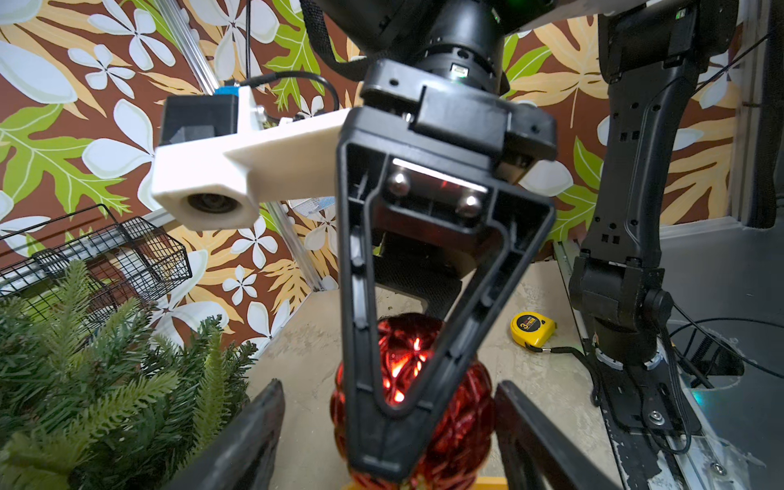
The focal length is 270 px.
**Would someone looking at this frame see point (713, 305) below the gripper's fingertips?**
No.

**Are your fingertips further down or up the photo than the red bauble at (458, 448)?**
Up.

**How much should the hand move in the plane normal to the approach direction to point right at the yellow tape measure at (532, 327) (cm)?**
22.5 to the right / 22.2 down

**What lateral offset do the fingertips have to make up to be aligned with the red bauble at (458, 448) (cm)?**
1.9 to the right

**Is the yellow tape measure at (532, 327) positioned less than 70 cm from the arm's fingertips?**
Yes.

